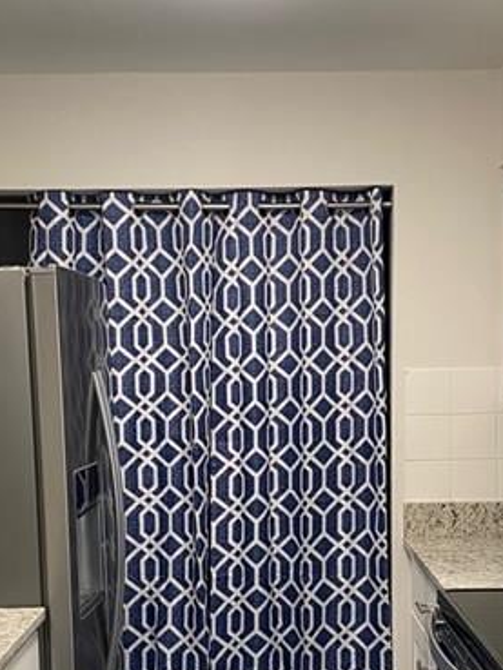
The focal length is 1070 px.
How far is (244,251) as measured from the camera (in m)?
3.77

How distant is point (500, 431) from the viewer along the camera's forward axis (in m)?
3.68

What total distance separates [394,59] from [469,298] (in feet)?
2.71

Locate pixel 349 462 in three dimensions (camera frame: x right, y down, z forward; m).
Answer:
(0.34, 0.44, 3.71)

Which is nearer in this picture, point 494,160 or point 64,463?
point 64,463

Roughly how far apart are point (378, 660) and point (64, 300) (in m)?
1.79

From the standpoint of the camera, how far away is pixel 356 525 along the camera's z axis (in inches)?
146

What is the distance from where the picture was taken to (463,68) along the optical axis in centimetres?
368

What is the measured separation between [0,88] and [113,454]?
1.37 meters

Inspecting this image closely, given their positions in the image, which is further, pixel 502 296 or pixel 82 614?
pixel 502 296

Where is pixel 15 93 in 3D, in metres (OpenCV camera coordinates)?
(-0.78, -0.79, 3.71)

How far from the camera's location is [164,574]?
3.71m

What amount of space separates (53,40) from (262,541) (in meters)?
1.76

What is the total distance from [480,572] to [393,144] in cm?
152

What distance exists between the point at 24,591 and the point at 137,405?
1.15 metres

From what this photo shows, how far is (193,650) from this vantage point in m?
3.69

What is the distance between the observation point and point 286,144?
3.74 meters

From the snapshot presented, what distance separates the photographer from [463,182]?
372cm

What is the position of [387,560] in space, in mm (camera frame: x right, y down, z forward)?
(479, 791, 3692)

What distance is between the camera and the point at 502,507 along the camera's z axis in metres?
3.66

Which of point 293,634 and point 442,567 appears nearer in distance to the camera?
point 442,567
